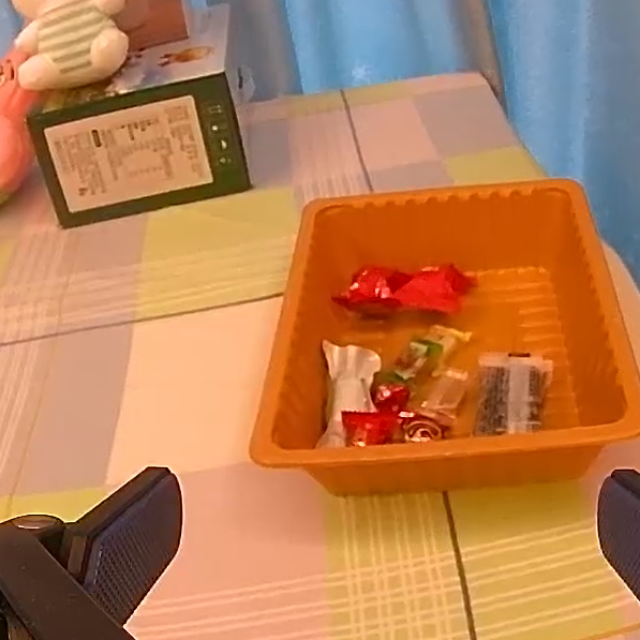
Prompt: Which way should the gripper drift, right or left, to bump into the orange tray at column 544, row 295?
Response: Right

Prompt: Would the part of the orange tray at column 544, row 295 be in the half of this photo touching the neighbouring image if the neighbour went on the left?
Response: No

